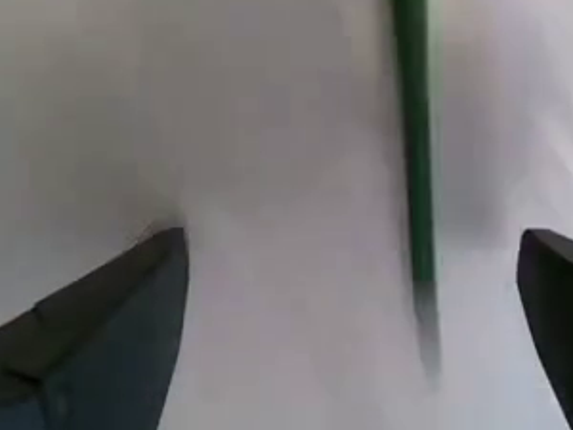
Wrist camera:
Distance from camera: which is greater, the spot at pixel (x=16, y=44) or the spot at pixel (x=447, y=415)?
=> spot at pixel (x=447, y=415)
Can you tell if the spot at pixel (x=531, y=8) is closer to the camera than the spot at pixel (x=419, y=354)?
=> yes
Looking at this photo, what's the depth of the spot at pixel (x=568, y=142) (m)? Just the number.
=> 0.122
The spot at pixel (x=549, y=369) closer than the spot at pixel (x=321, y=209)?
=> yes
